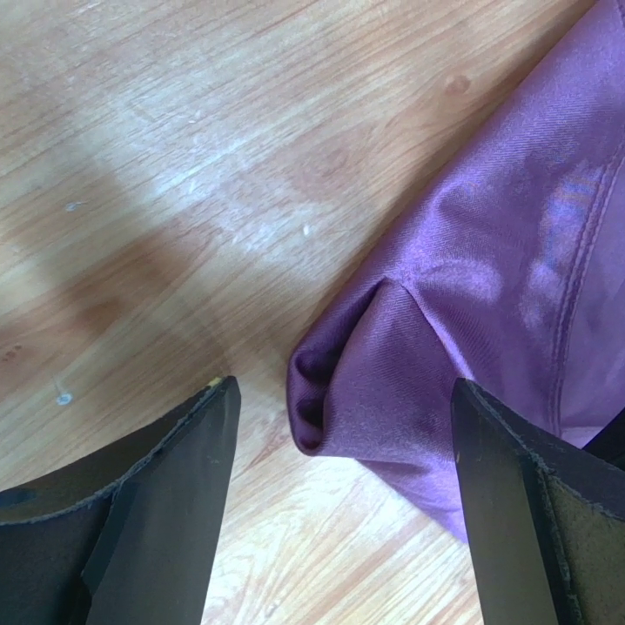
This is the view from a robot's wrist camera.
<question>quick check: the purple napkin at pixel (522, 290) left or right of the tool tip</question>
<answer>Pretty sure it's right.</answer>
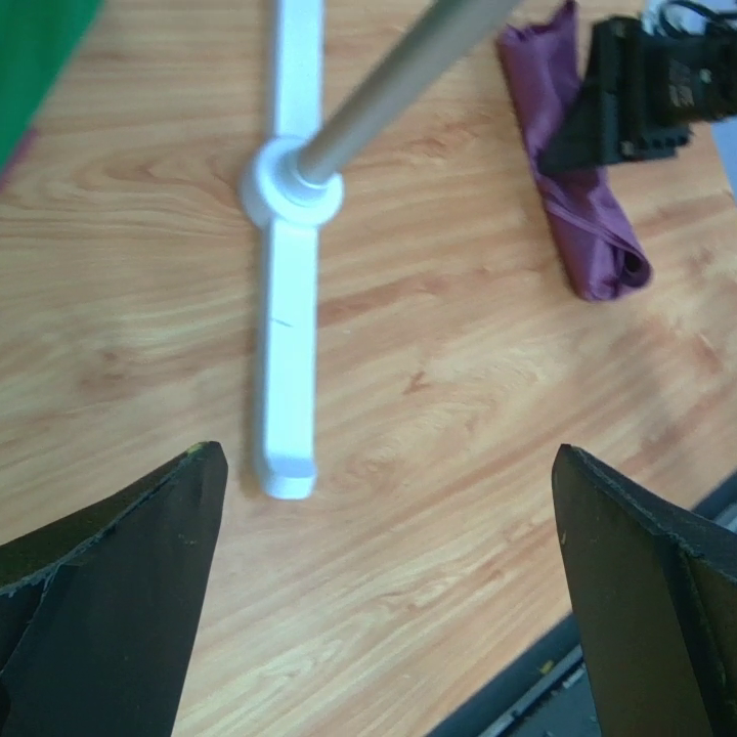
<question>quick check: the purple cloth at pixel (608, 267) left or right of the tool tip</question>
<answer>Pretty sure it's right.</answer>
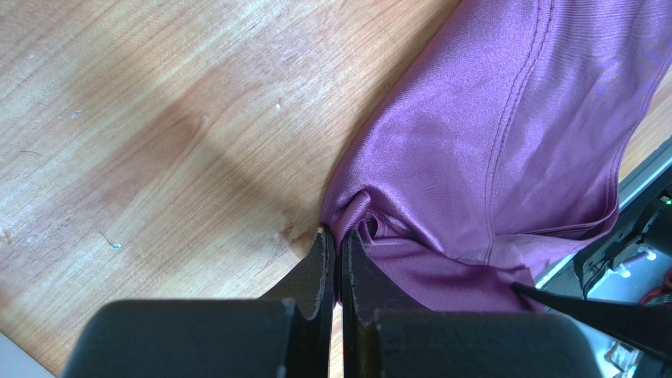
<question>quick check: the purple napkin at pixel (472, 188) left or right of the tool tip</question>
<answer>Pretty sure it's right.</answer>
